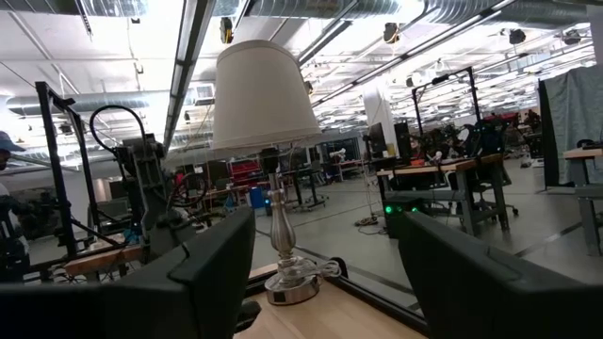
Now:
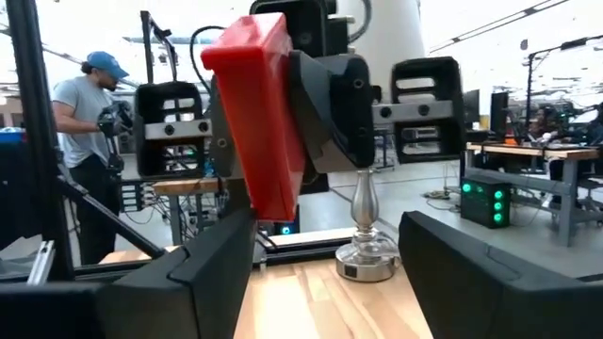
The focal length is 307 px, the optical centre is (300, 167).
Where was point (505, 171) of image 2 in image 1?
[417, 189]
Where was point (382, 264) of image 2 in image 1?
[307, 283]
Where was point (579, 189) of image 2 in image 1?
[474, 194]
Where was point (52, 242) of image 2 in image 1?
out of view
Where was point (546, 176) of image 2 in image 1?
[449, 187]
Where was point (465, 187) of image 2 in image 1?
[388, 209]
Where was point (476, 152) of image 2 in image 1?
[390, 176]
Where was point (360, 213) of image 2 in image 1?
[279, 242]
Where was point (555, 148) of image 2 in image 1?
[447, 163]
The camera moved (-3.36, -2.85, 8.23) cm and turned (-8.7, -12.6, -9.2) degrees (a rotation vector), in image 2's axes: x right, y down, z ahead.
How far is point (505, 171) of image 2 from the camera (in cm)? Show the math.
Same point in image 1: (417, 189)
Lens distortion: small
Corrected for the turn = (417, 189) rotated by (8.7, 12.6, 9.2) degrees = (500, 169)
Parallax in x = 500 - 505 = -5 px, too small to triangulate
Depth by eye ~ 340.3 cm
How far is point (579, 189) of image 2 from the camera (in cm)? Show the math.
Same point in image 1: (474, 194)
Lens distortion: small
Corrected for the turn = (474, 194) rotated by (8.7, 12.6, 9.2) degrees = (571, 186)
Parallax in x = 571 - 579 = -8 px, too small to triangulate
Depth by eye ~ 285.8 cm
